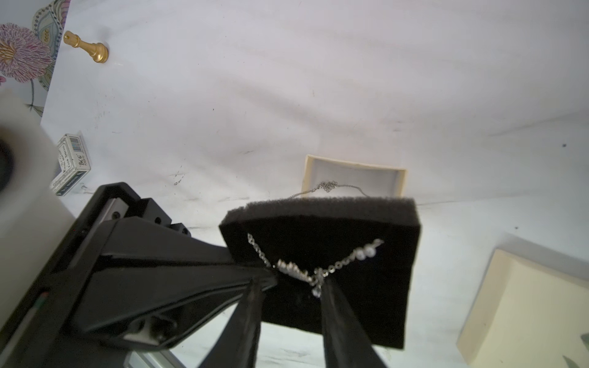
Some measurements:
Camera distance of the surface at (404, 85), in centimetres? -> That's 20.1 cm.
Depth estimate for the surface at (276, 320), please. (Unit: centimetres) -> The camera is 11.6 cm from the surface at (276, 320).
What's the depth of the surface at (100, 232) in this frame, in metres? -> The depth is 0.096 m.
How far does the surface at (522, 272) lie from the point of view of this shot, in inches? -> Roughly 6.4 in from the viewpoint.
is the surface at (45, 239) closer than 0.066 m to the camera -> no
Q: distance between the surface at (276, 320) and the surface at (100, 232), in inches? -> My estimate is 3.8 in.
